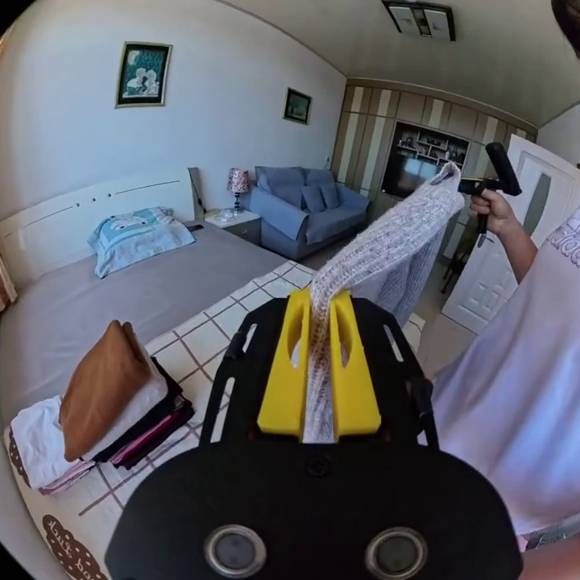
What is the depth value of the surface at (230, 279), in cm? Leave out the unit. 134.9
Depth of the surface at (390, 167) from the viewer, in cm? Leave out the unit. 351.6
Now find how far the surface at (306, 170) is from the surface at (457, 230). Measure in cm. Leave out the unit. 274.2
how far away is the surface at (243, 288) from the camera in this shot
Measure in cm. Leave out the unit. 126.5
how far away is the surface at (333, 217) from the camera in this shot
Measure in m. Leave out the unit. 3.039
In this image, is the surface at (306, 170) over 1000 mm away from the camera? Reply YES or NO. YES
